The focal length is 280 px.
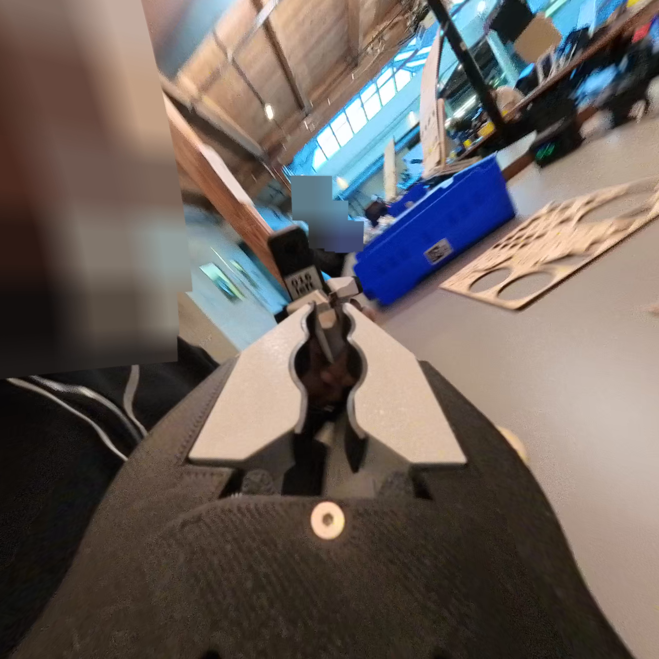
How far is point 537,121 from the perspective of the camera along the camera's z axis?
58.2 centimetres

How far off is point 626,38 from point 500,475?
2.77 metres

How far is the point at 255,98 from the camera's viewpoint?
4364mm

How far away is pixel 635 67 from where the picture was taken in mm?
463

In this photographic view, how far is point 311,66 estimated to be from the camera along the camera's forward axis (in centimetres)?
465.6

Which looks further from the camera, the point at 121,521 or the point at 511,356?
the point at 511,356

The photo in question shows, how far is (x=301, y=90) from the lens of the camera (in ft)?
15.18

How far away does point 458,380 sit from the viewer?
0.772 ft

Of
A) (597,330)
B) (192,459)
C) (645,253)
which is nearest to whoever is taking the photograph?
(192,459)

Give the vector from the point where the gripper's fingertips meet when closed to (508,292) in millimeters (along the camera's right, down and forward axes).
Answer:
(189, -24, 140)

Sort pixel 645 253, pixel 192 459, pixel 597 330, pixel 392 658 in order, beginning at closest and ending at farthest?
1. pixel 392 658
2. pixel 192 459
3. pixel 597 330
4. pixel 645 253

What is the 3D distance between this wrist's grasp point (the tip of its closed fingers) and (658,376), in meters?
0.17

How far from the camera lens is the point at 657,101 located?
0.44 metres

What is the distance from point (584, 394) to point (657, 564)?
0.271 ft

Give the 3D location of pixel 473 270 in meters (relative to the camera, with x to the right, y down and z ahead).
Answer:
(0.201, -0.082, 0.386)

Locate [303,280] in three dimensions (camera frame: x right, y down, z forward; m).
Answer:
(-0.030, -0.057, 0.319)

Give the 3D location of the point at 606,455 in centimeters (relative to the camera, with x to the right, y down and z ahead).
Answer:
(12.9, 5.9, 12.9)

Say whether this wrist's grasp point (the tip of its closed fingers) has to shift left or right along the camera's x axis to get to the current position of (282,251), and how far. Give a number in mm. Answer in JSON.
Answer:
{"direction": "left", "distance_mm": 51}

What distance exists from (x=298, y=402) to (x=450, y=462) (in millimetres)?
41

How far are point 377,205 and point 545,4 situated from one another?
5.96 m

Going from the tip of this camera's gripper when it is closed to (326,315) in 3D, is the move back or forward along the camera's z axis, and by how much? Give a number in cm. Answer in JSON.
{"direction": "forward", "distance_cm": 3.9}

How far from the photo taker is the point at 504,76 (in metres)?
4.84

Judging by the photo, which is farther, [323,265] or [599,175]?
[323,265]

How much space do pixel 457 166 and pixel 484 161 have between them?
0.90 m

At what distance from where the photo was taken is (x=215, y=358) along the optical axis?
4209 mm

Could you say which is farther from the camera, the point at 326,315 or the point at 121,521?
the point at 326,315

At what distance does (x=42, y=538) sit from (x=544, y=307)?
38.0 centimetres
